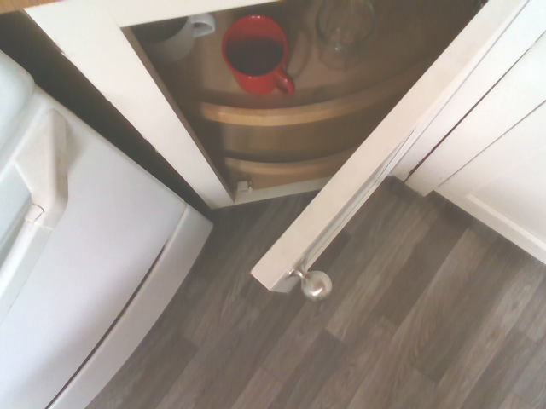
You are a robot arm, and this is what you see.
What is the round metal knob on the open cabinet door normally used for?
It is normally used for pulling the door open and pushing it closed.
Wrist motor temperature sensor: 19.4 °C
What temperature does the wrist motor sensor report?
19.4 °C
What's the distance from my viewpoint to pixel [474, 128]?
0.778 m.
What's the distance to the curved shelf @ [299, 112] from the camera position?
0.741 m.
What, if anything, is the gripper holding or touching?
No gripper is visible in the photo, and nothing is seen being held or touched.
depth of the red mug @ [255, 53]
0.775 m.
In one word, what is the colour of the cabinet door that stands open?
White
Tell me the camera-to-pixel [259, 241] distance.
1.162 m.
